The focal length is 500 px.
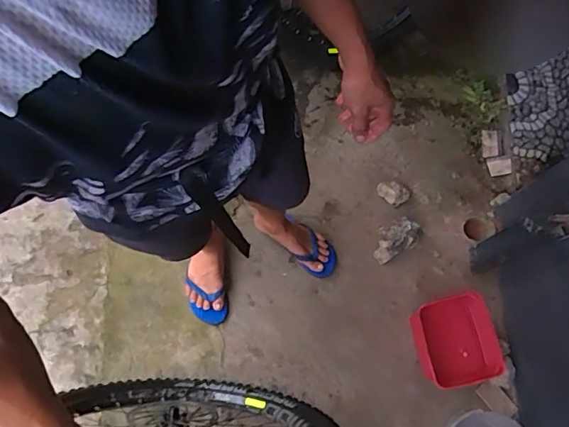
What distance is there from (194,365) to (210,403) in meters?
0.122

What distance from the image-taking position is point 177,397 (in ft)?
4.009

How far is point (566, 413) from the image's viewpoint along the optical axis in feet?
3.622

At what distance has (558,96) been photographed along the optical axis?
1539 millimetres

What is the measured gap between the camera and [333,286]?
139.5 cm

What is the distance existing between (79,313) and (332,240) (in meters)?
0.729

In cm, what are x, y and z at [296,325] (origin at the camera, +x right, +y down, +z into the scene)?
(3.2, 30.7, 135.5)

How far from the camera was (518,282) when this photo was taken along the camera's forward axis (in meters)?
1.283

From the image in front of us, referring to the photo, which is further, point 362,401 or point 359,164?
point 359,164

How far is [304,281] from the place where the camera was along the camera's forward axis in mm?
1396

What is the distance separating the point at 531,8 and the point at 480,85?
35.2 cm

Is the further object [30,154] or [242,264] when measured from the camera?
[242,264]

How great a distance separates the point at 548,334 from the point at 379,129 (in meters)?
0.773

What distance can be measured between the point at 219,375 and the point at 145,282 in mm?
330

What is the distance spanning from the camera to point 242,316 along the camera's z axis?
135.4cm

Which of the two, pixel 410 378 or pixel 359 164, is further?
pixel 359 164

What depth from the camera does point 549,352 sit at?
3.830ft

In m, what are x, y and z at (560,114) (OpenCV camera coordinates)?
(0.847, -0.303, 1.522)

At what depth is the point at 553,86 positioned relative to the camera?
1548 millimetres

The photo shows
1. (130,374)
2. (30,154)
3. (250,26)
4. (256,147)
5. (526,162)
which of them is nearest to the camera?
(30,154)

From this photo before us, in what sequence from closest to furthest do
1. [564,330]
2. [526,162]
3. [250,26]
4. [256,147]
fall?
[250,26], [256,147], [564,330], [526,162]

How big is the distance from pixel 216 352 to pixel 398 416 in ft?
1.683

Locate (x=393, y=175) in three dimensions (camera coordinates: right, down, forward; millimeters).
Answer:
(324, -113, 1480)
